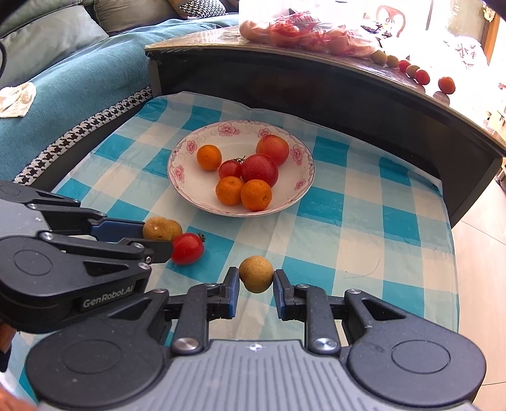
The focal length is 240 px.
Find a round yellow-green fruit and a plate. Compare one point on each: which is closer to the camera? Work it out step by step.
Round yellow-green fruit: at (255, 270), depth ≈ 14.2 cm
Plate: at (236, 139), depth ≈ 34.3 cm
Depths: 14.2 < 34.3
Answer: round yellow-green fruit
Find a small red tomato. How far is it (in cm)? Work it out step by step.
Position in the image: (188, 246)
Edges: (187, 264), (189, 232)
Span in the image = √((189 - 187)² + (264 - 232)²) = 32 px
Actual span ≈ 3.1 cm
Distance = focal length · actual span / span in the image = 240 · 3.1 / 32 = 23.2 cm
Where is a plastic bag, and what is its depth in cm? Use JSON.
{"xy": [318, 26], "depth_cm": 23.9}
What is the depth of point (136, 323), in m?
0.062
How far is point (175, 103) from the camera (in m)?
0.383
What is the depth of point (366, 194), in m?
0.302
